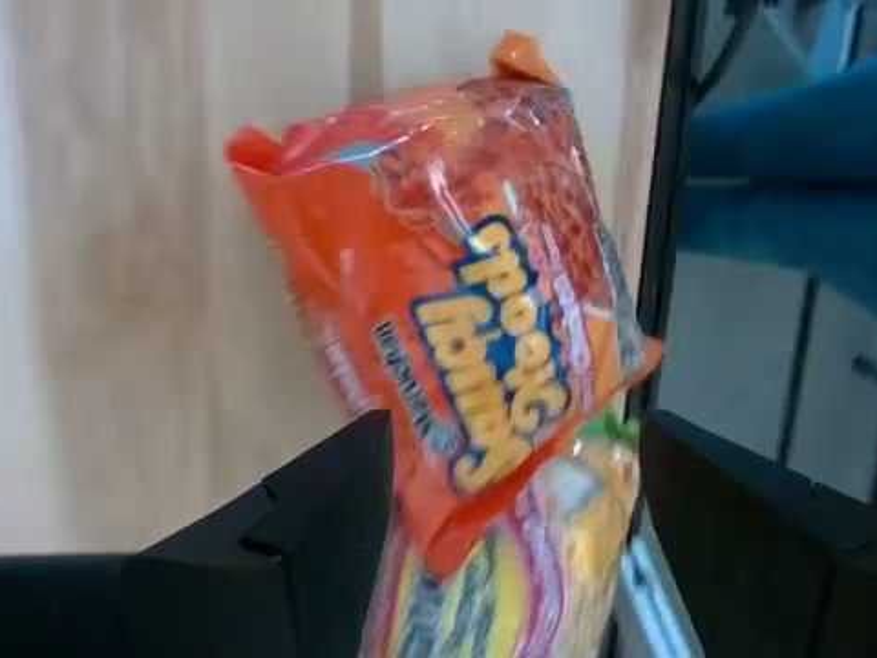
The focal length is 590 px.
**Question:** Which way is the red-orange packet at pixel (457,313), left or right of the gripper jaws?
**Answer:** left

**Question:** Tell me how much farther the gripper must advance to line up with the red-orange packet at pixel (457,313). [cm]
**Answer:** 7.1 cm

